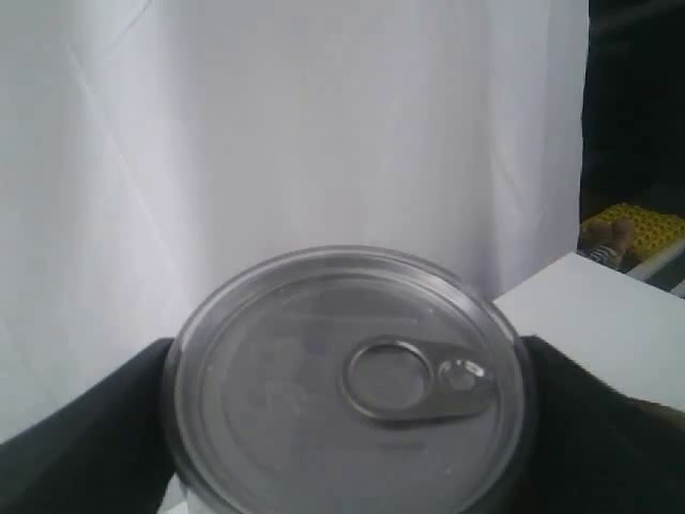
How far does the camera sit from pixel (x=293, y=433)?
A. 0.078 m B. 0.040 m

A

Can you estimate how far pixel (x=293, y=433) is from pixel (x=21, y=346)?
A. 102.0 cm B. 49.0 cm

B

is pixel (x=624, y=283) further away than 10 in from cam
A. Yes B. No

A

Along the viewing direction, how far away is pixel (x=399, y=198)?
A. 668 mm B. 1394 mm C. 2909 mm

A

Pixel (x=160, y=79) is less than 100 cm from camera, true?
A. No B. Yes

B

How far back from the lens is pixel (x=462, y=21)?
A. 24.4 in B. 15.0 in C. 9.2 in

A

